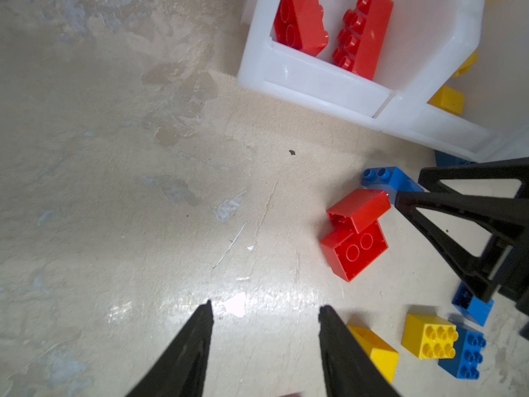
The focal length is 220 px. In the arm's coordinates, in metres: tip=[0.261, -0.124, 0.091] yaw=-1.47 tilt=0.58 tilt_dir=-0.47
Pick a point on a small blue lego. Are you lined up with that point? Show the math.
Small blue lego: pixel (472, 308)
Spot straight below the gripper: (231, 266)
Error right in the image ≈ 0.260 m
Error up in the image ≈ -0.066 m
Image right, in the arm's axes = (cos(yaw), sin(yaw)) = (cos(-1.47), sin(-1.47)) = (0.101, -0.995)
Image up, in the arm's axes = (-sin(yaw), cos(yaw)) = (0.995, 0.101)
Move = error right × image right + error up × image up = 0.260 × (0.101, -0.995) + (-0.066) × (0.995, 0.101) = (-0.039, -0.265) m
New position = tip + move = (0.261, -0.124) + (-0.039, -0.265) = (0.222, -0.389) m
Length of the move = √((-0.039)² + (-0.265)²) = 0.268 m
Lined up (within 0.02 m)? 0.268 ≥ 0.02, so no
